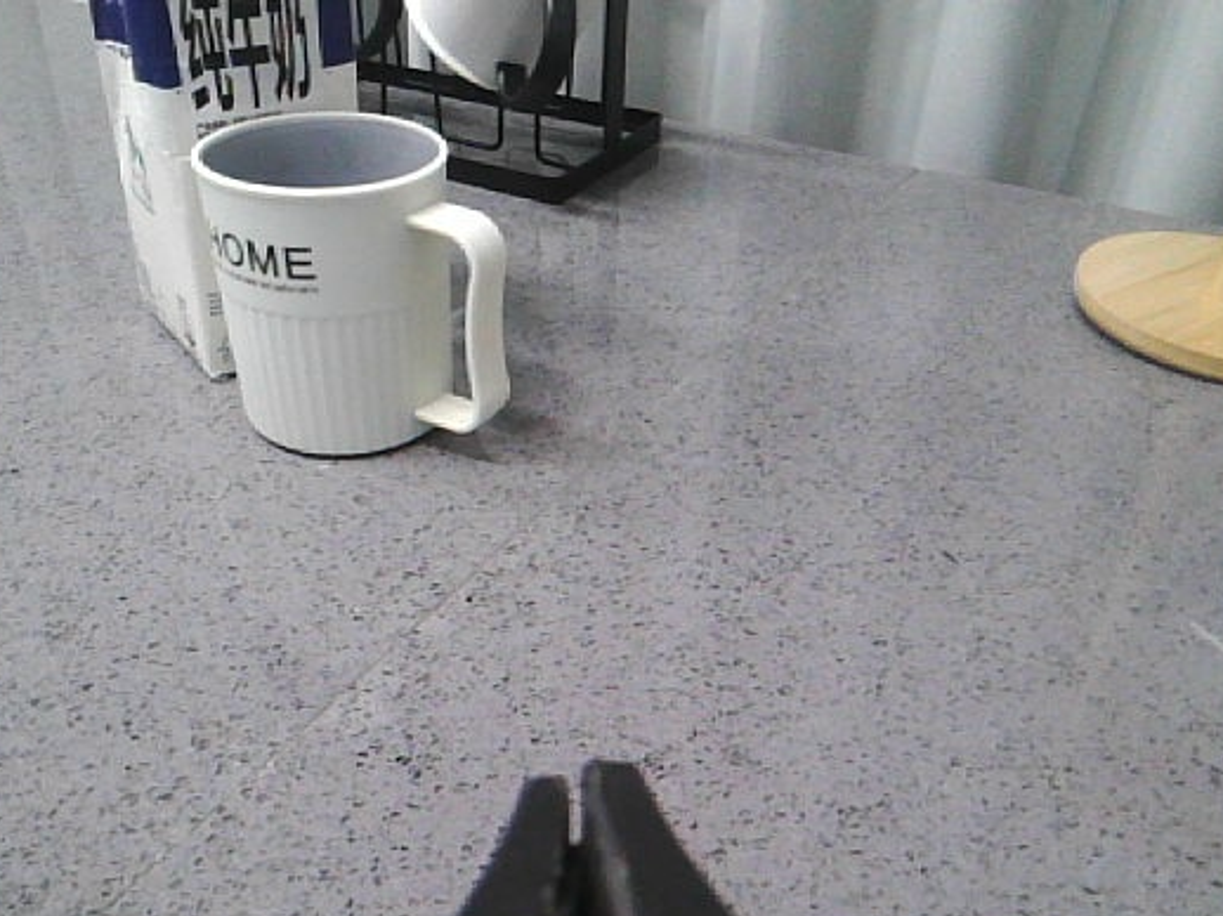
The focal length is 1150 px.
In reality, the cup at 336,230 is 9 cm wide.
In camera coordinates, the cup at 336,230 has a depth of 34 cm.
